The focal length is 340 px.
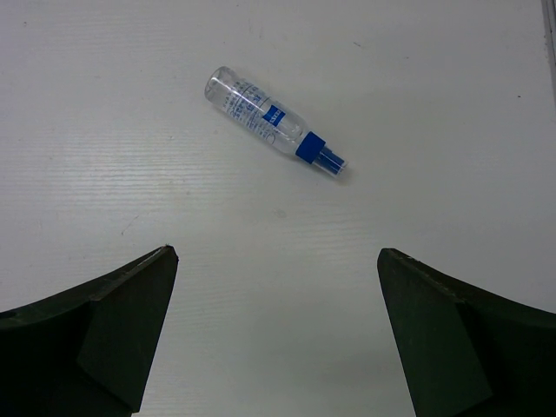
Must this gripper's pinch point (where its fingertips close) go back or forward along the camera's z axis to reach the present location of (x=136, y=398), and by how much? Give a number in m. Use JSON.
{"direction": "back", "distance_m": 0.038}

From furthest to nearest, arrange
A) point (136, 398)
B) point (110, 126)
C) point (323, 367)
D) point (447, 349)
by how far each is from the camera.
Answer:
point (110, 126)
point (323, 367)
point (136, 398)
point (447, 349)

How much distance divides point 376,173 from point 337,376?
170 millimetres

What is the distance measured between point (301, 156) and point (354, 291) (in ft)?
0.39

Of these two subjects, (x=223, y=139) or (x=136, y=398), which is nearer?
(x=136, y=398)

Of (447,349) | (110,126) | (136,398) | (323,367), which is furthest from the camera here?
(110,126)

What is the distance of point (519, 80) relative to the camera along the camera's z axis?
0.31m

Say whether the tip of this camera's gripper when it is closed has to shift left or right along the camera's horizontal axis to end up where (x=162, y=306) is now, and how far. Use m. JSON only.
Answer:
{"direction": "left", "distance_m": 0.045}

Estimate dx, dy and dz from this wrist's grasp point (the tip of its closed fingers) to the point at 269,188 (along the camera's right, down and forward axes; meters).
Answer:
(-0.004, -0.036, 0.140)

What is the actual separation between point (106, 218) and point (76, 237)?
0.03m

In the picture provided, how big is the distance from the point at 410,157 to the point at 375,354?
6.57 inches

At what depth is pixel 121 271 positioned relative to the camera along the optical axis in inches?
4.41

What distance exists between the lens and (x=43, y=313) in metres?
0.08

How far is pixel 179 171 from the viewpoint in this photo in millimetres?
289

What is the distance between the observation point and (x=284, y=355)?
0.895 feet

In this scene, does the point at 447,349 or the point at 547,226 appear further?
the point at 547,226

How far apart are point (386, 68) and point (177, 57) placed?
186 millimetres

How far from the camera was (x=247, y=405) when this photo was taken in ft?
0.88

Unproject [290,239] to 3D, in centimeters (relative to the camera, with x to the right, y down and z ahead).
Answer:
(1.3, 2.7, 28.5)

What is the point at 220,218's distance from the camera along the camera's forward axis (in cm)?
28.5

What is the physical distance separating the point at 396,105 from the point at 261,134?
124 mm

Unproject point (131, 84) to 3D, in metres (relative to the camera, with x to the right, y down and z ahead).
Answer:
(-0.126, -0.107, 0.298)

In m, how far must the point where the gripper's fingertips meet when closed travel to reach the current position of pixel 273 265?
0.14

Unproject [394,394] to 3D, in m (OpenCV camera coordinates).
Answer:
(0.096, 0.150, 0.271)

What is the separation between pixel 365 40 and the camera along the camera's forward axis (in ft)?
1.01

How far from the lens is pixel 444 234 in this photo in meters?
0.29

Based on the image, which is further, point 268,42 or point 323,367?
point 268,42
